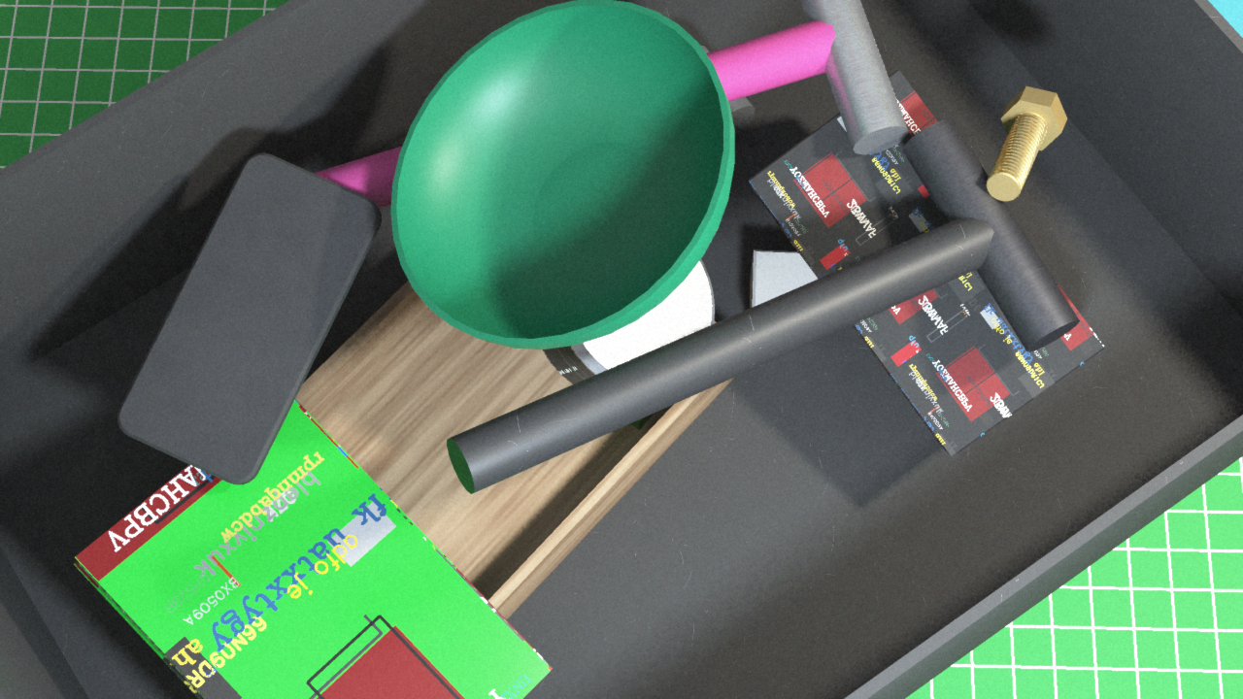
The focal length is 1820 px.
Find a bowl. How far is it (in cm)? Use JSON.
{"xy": [564, 175], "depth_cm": 84.0}
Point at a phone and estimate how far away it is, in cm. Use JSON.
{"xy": [250, 318], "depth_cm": 83.5}
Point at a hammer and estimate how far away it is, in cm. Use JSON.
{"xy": [793, 320], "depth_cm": 77.7}
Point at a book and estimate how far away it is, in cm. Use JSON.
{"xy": [303, 587], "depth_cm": 83.0}
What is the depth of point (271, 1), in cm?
101.9
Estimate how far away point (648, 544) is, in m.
0.907
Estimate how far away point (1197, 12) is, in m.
0.820
